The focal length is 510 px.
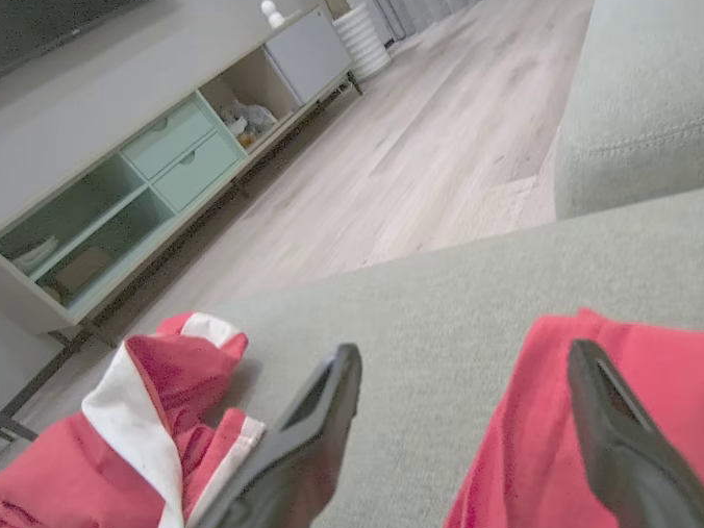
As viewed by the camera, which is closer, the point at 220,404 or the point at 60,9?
the point at 220,404

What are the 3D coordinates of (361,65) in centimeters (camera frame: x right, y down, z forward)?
(7.2, -114.9, 315.4)

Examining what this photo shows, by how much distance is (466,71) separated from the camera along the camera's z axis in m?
2.195

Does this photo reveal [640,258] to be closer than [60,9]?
Yes

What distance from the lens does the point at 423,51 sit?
302.5cm

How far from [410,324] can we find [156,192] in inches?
78.53

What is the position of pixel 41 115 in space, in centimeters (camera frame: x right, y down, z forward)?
(-114.8, -55.0, 222.9)

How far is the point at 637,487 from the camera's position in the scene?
6.3 cm

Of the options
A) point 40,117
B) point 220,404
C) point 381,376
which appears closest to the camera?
point 381,376

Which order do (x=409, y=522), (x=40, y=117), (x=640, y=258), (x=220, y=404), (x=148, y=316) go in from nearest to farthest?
1. (x=409, y=522)
2. (x=640, y=258)
3. (x=220, y=404)
4. (x=148, y=316)
5. (x=40, y=117)

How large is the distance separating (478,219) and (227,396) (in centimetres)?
90.8

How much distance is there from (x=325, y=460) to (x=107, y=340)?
213.1 cm

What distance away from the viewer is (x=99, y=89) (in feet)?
7.879

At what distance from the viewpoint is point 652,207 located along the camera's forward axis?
257 millimetres

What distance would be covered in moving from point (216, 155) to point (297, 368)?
2.124 metres

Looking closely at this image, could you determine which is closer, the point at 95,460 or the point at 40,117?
the point at 95,460

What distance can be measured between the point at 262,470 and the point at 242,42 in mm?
3123

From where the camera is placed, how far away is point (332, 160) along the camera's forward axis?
222.1 cm

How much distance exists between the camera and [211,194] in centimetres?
224.6

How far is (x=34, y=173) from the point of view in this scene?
2182 mm

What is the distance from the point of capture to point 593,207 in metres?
0.422

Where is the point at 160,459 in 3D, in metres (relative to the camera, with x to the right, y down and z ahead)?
(-0.088, 0.091, 0.251)

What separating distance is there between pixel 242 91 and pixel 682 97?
261.2cm
